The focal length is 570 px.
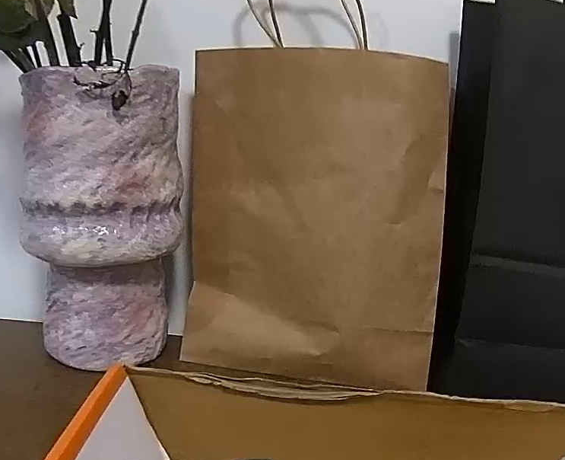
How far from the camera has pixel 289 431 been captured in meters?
0.304

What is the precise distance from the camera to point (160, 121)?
40.8 centimetres

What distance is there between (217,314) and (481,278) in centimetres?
21.4

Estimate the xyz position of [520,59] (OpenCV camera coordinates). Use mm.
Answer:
(169, -127, 369)

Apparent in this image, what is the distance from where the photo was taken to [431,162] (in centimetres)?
43.4

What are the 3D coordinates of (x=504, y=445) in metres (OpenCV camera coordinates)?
(0.134, 0.121, 0.300)

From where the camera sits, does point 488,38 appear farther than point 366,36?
No

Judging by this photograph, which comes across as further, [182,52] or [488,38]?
[182,52]

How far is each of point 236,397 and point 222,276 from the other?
0.584 feet

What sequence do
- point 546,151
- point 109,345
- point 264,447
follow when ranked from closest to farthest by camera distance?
point 264,447 < point 546,151 < point 109,345

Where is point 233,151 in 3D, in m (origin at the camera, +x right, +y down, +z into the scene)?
(-0.038, -0.064, 0.454)

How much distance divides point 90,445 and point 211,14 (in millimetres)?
378

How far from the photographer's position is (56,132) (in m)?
0.375

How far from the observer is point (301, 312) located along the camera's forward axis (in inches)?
17.60

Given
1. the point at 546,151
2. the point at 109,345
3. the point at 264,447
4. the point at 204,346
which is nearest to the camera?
the point at 264,447

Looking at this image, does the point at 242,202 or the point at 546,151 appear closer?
the point at 546,151

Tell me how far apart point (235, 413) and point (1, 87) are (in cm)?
40.3

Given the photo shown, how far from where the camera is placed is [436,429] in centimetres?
30.0

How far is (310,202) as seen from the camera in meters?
0.439

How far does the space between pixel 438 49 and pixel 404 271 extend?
19.9cm

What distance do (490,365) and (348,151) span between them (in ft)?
0.634

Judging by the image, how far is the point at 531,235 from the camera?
0.387m

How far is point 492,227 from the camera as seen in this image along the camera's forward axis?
38.8cm
